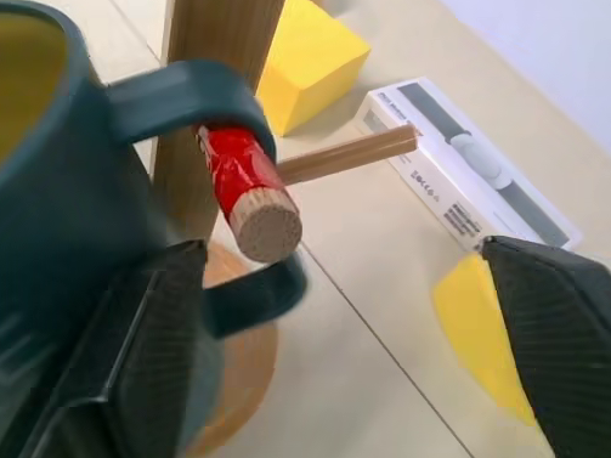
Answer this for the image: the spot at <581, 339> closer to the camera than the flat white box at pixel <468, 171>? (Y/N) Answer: Y
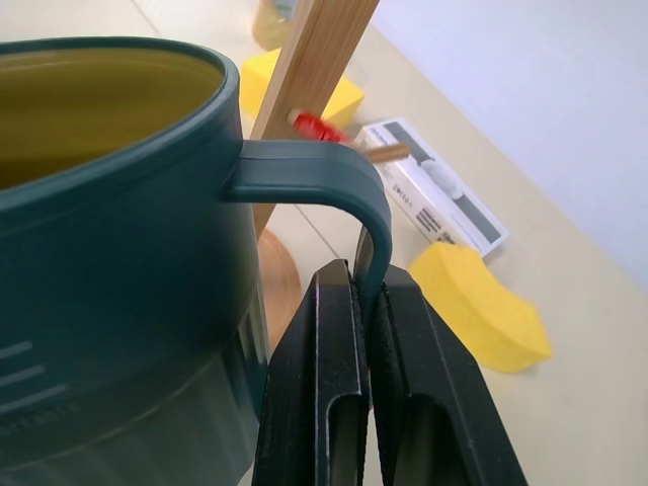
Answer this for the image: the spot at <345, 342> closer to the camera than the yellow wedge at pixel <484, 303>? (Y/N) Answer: Y
